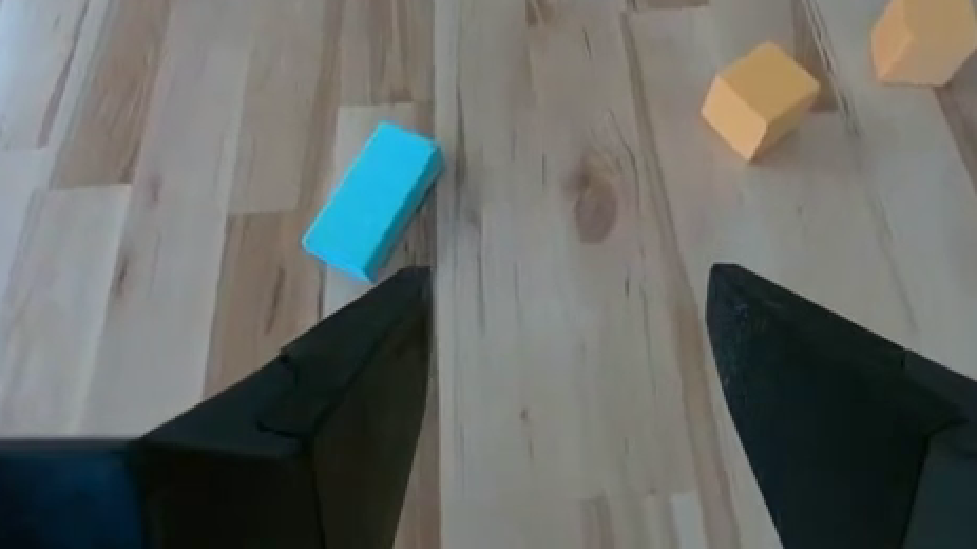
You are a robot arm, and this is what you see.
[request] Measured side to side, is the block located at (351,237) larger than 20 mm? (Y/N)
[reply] Y
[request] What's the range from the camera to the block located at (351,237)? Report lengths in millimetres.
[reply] It's 261 mm away.
